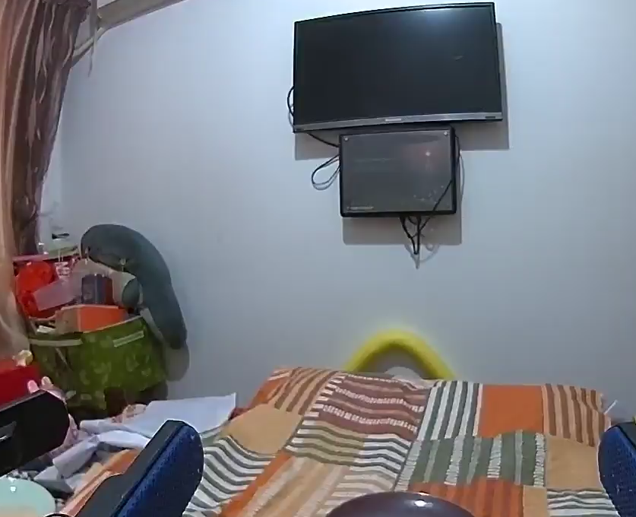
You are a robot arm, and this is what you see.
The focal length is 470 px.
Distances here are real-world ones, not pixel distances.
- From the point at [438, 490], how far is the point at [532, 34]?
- Roughly 1.51 meters.
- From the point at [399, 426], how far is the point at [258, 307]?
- Roughly 1.12 meters.
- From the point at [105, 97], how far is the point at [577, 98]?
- Roughly 2.05 meters.
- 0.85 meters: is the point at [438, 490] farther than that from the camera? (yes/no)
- no
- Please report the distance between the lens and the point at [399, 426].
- The point at [399, 426] sits about 0.77 meters away.
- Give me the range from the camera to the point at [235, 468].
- That's 0.65 meters.
